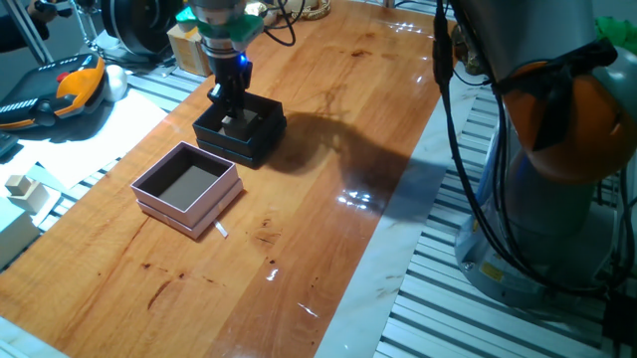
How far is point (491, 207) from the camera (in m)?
0.71
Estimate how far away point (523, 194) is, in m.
0.67
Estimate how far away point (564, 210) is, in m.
0.65
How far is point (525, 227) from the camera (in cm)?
66.5
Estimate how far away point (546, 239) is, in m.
0.66
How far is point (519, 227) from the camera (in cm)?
67.2
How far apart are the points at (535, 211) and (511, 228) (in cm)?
4.5
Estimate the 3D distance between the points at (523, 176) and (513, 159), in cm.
3.3
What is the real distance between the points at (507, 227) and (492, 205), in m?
0.04
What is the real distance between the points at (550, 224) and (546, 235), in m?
0.02
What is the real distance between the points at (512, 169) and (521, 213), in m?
0.07
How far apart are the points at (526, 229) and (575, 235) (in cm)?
6.7
